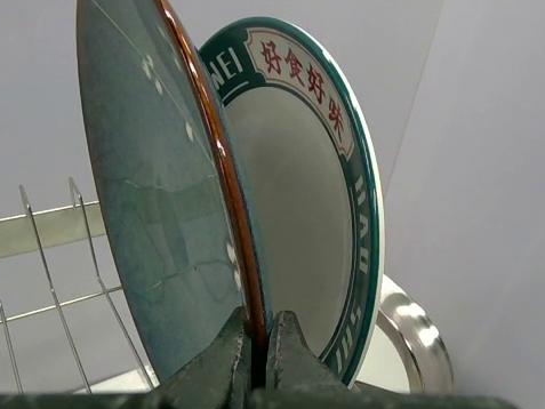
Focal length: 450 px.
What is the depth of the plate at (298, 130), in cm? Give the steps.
Physical size ≈ 14.2 cm
Opposite edges: (263, 18), (360, 364)
Size in pixels = sqrt((360 - 263)^2 + (364 - 18)^2) = 359 px
Distance = focal length * physical size / size in pixels = 450 * 14.2 / 359 = 17.8 cm
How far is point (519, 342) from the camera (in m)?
0.607
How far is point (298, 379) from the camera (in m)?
0.087
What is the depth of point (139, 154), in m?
0.185
